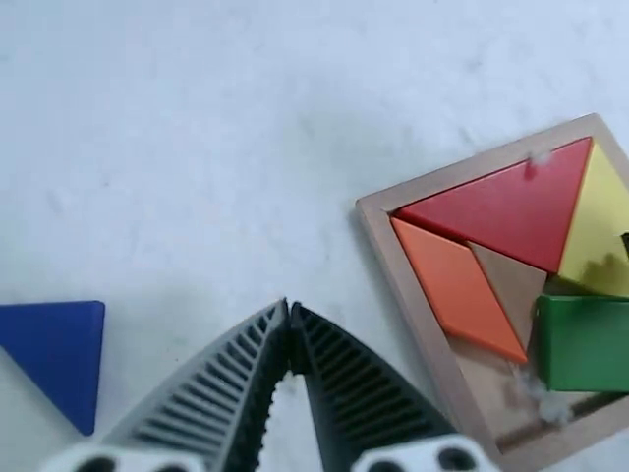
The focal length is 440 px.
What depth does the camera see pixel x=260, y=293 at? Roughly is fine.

0.17 m

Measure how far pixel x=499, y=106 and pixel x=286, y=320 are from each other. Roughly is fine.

0.15 m

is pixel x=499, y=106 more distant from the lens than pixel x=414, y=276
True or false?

True

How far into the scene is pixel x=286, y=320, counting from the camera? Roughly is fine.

0.12 m

